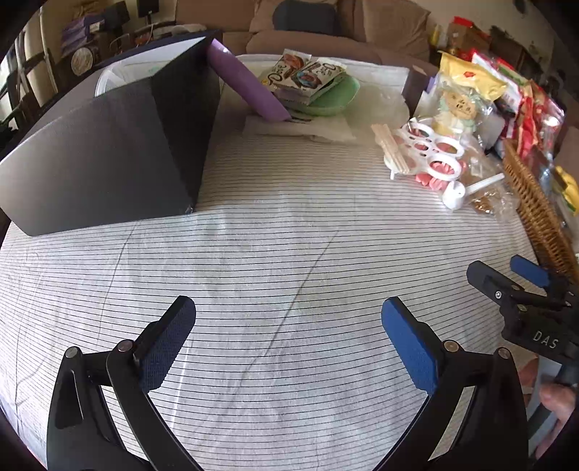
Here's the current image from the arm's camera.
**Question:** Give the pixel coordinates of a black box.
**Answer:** 108,155

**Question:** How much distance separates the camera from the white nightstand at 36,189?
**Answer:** I don't see any white nightstand in this image.

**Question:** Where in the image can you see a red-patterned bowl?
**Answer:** The camera can't see the red-patterned bowl from here.

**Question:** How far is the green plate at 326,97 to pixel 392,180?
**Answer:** 13 centimeters.

